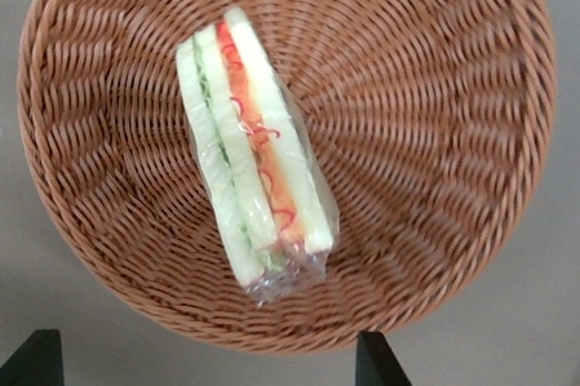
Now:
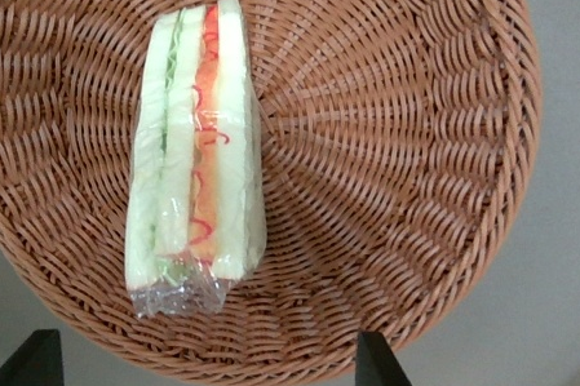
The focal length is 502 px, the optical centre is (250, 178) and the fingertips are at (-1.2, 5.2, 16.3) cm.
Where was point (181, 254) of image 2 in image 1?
[278, 243]
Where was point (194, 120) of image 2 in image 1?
[243, 127]
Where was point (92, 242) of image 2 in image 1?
[184, 261]
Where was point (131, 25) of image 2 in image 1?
[153, 63]
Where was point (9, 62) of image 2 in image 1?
[65, 132]
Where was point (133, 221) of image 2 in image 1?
[225, 229]
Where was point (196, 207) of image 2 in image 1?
[274, 199]
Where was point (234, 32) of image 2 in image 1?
[249, 39]
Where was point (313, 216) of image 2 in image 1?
[369, 173]
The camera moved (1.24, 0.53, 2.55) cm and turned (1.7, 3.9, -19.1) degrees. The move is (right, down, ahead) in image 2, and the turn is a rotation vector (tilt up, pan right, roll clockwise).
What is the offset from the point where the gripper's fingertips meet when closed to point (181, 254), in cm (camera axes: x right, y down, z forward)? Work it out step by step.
In image 1: (278, 243)
Lens distortion: small
Corrected for the turn = (278, 243) rotated by (-1.7, -3.9, 19.1) degrees = (219, 258)
Parallax in x = 219 − 181 = 38 px
Pixels from centre = 219 − 250 = -31 px
Depth = (focal length × move right − pixels from centre × move ahead) ÷ parallax = (502 × 1.24 − (-31) × 2.55) ÷ 38 = (622.48 − (-79.05)) ÷ 38 = 701.53 ÷ 38 = 18.5 cm
Right of the camera = (x − centre x) × depth ÷ focal length = (181 − 250) × 18.5 ÷ 502 = -2.5 cm
Down from the camera = (y − centre y) × depth ÷ focal length = (254 − 178) × 18.5 ÷ 502 = 2.8 cm
From the fingertips = (right, down, depth) − fingertips = (-2.5, 2.8, 18.5) − (-1.2, 5.2, 16.3) = (-1.3, -2.4, 2.2) cm
Between the fingers? no
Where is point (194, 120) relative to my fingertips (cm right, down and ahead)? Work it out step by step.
In image 1: (243, 127)
Lens distortion: small
Corrected for the turn = (243, 127) rotated by (-1.7, -3.9, 19.1) degrees = (224, 137)
Parallax in x = 224 − 194 = 30 px
Pixels from centre = 224 − 250 = -26 px
Depth = (focal length × move right − pixels from centre × move ahead) ÷ parallax = (502 × 1.24 − (-26) × 2.55) ÷ 30 = (622.48 − (-66.3)) ÷ 30 = 688.78 ÷ 30 = 23.0 cm
Right of the camera = (x − centre x) × depth ÷ focal length = (194 − 250) × 23.0 ÷ 502 = -2.6 cm
Down from the camera = (y − centre y) × depth ÷ focal length = (120 − 178) × 23.0 ÷ 502 = -2.7 cm
From the fingertips = (right, down, depth) − fingertips = (-2.6, -2.7, 23.0) − (-1.2, 5.2, 16.3) = (-1.4, -7.9, 6.7) cm
Between the fingers? no
